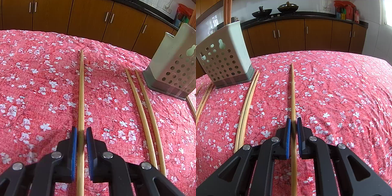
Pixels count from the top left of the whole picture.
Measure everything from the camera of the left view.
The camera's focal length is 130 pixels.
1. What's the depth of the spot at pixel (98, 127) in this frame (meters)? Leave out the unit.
0.144
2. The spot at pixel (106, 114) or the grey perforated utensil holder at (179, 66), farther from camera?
grey perforated utensil holder at (179, 66)
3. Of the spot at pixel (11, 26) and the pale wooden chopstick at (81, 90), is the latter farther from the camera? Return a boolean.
False
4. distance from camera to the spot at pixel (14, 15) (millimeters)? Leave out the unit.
871
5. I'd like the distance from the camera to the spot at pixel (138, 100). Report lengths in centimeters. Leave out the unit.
19.3
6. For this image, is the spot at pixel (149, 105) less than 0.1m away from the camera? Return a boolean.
False
